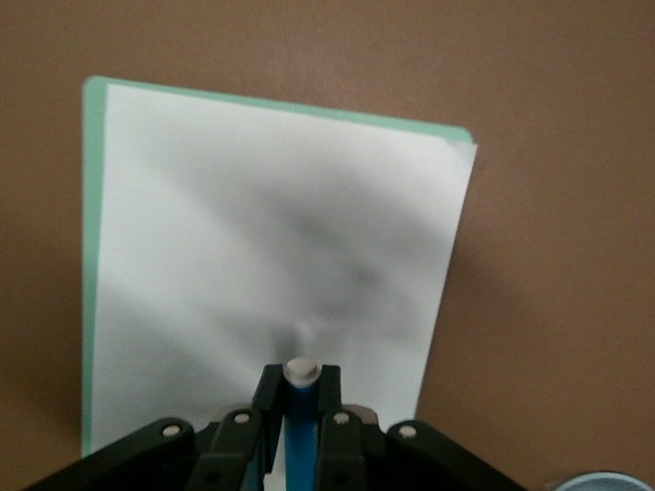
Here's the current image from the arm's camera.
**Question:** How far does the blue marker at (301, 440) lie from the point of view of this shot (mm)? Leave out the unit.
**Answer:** 154

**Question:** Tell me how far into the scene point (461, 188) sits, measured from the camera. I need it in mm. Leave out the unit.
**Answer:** 226

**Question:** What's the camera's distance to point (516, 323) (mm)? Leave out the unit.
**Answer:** 243

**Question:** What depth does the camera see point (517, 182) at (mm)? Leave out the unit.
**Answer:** 226

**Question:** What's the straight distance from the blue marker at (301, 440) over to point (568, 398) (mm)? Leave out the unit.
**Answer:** 192

